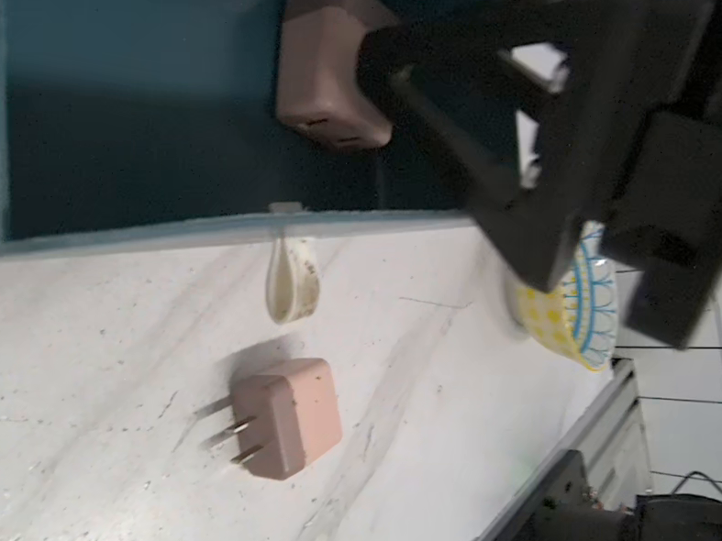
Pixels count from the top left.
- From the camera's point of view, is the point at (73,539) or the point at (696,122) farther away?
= point at (73,539)
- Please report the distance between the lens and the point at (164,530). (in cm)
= 25.1
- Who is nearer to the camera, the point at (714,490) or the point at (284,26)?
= point at (284,26)
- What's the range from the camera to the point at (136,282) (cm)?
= 24.5
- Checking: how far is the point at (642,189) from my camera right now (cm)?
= 13.7
